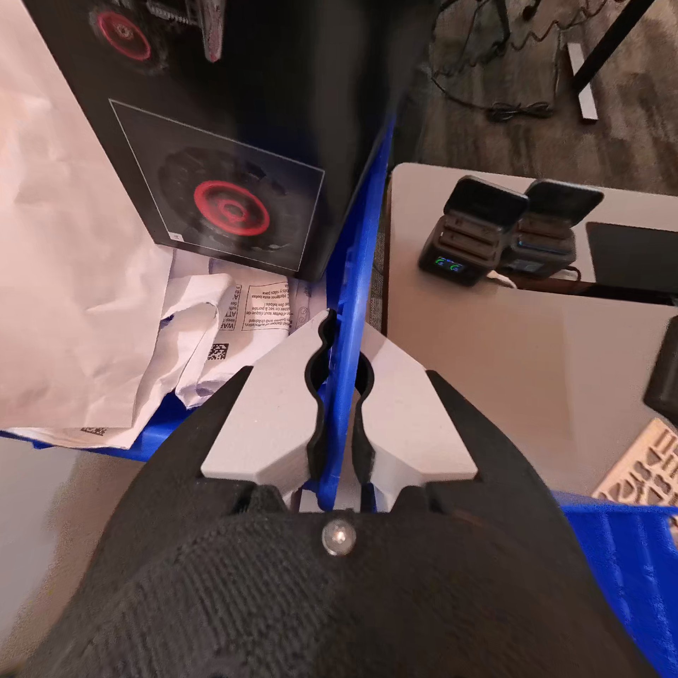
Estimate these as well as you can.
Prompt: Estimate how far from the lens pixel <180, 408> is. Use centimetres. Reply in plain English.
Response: From the viewpoint of this photo, pixel <180, 408> is 19.2 centimetres away.

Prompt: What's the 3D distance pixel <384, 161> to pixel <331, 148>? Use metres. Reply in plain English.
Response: Pixel <384, 161> and pixel <331, 148> sit about 0.025 metres from each other.

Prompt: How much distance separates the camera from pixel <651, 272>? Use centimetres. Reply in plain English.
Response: From the viewpoint of this photo, pixel <651, 272> is 37.7 centimetres away.

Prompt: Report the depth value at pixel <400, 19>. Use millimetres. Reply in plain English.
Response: The distance between the lens and pixel <400, 19> is 65 millimetres.

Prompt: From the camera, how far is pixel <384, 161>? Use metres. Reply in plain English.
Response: Pixel <384, 161> sits 0.105 metres from the camera.

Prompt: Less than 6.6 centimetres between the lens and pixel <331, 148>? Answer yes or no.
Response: No

